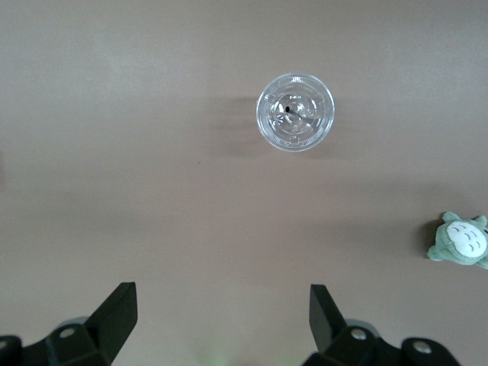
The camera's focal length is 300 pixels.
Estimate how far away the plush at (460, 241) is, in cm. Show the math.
Physical span ≈ 7.5 cm
Edges: (457, 262), (464, 219)
Span in the image = √((464 − 457)² + (262 − 219)²) = 44 px
Distance = focal length × physical span ÷ span in the image = 300 × 7.5 ÷ 44 = 51.1 cm
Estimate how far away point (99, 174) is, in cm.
55.5
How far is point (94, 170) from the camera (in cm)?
55.4
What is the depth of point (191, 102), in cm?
51.6
